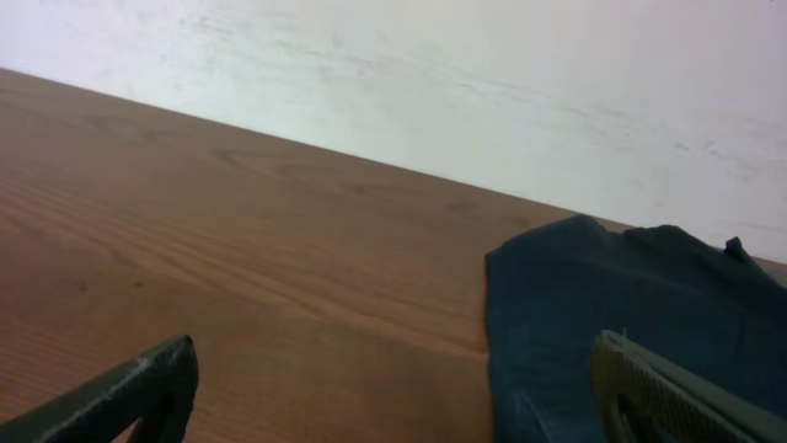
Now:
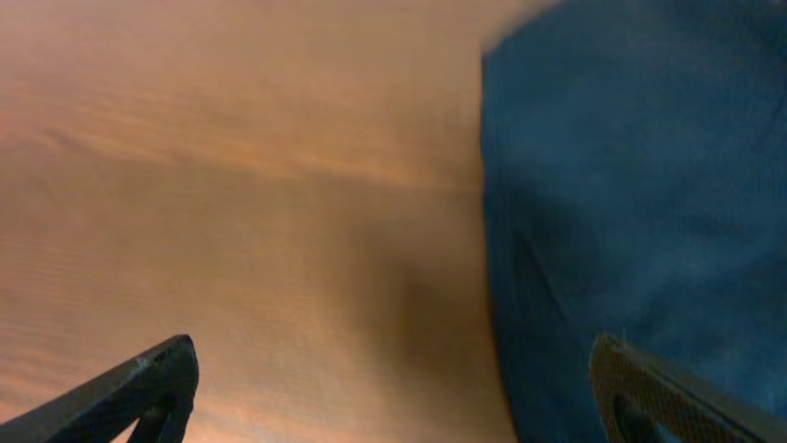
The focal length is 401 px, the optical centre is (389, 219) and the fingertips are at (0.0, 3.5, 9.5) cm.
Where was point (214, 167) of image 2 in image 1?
[243, 296]
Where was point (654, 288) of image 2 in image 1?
out of view
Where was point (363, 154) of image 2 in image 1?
[379, 311]
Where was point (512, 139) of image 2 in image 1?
[514, 320]
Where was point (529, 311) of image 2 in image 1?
out of view
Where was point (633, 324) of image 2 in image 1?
out of view
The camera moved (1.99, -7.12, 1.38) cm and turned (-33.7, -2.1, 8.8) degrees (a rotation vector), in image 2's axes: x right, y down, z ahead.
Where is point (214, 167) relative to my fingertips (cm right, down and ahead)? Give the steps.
Same point in image 1: (243, 296)
Lens distortion: small
Without the rotation = (243, 296) rotated by (33.7, 2.1, -8.8) degrees = (248, 74)
Disparity in y = 74 - 167 = -93 px
Pixels from centre = 74 - 219 = -145 px
Depth = (focal length * move down - pixels from centre * move ahead) / disparity = (401 * (-7.12) - (-145) * 1.38) / (-93) = (-2855.12 - (-200.1)) / (-93) = -2655.02 / (-93) = 28.5 cm
Right of the camera = (x - centre x) * depth / focal length = (214 - 389) * 28.5 / 401 = -12.4 cm
Down from the camera = (y - centre y) * depth / focal length = (167 - 219) * 28.5 / 401 = -3.7 cm
From the fingertips = (right, down, depth) - fingertips = (-12.4, -3.7, 28.5) - (0.0, 3.5, 9.5) = (-12.4, -7.2, 19.0) cm
Between the fingers? no
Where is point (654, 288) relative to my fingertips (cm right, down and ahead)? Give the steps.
Same point in image 1: out of view, so can't triangulate
Estimated depth ≈ 25.8 cm
Right of the camera ≈ 17.3 cm
Down from the camera ≈ 4.5 cm
From the fingertips = (right, down, depth) - fingertips = (17.3, 4.5, 25.8) - (0.0, 3.5, 9.5) = (17.3, 1.0, 16.3) cm
Between the fingers? no
